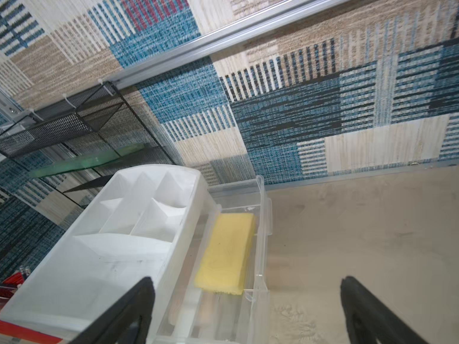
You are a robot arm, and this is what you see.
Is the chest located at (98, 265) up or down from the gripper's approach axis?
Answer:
down
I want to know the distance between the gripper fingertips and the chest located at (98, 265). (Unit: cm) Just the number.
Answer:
33.5
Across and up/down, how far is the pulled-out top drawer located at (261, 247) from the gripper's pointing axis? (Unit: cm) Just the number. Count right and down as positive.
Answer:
1.7, 12.8
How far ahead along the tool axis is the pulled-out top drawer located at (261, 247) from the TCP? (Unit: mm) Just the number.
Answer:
156
